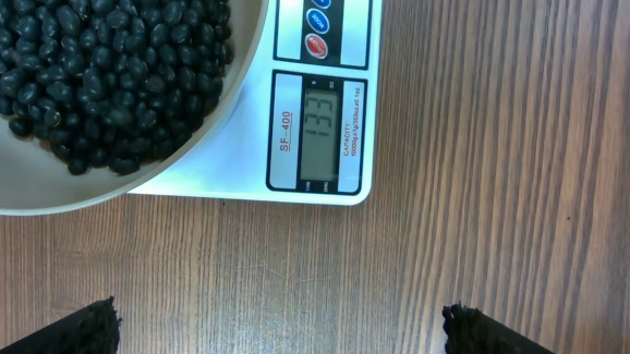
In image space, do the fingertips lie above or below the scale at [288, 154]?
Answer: below
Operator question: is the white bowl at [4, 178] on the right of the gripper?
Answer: no
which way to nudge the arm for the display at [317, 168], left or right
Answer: right
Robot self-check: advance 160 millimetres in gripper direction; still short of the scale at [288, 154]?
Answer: no
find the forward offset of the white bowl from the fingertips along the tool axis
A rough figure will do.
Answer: 63 millimetres
